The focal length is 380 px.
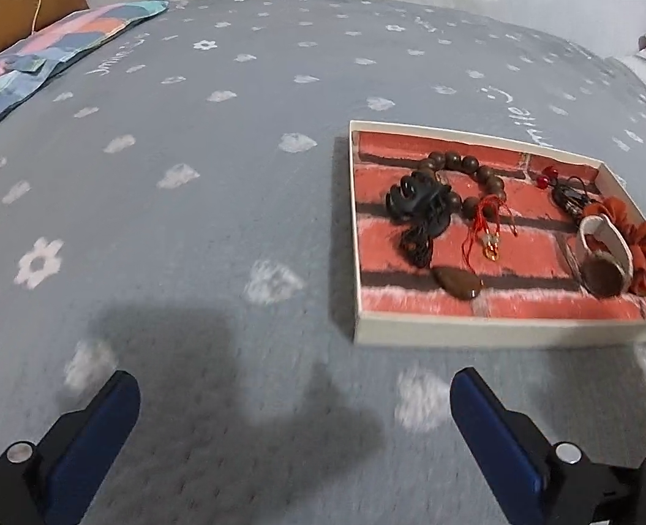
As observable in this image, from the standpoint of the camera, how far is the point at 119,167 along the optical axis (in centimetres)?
35.6

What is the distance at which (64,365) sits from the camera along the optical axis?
0.202 metres

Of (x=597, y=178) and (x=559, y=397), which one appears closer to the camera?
(x=559, y=397)

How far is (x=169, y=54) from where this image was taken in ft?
2.085

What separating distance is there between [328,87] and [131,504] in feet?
1.750

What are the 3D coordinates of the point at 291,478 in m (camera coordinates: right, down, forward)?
(-0.014, 0.112, 0.174)

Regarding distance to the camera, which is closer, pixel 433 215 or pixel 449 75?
pixel 433 215

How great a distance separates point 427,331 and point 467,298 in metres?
0.063

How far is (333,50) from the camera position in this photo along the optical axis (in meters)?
0.645

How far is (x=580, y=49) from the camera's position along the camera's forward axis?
3.561 ft

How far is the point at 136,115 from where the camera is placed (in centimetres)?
44.2

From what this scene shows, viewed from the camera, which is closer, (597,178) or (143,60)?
(597,178)

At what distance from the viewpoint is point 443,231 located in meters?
0.303

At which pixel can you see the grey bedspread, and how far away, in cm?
(183, 258), 27.5 cm

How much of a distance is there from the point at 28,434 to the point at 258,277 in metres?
0.196

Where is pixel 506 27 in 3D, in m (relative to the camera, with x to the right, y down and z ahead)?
(0.684, -0.846, 1.062)

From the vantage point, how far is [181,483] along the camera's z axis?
16.5 centimetres

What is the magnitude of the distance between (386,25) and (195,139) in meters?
0.706
